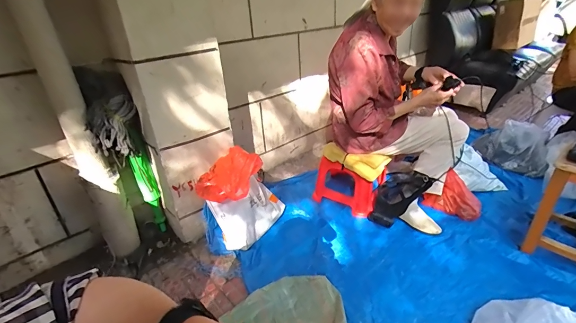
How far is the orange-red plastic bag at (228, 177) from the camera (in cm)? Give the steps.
Endpoints: (208, 200), (256, 153)
Real size: about 25.3 cm
Size in pixels = sqrt((256 - 208)^2 + (200 - 153)^2) = 67 px
Focal length: about 300 px
Distance = focal length * real size / size in pixels = 300 * 25.3 / 67 = 113.3 cm
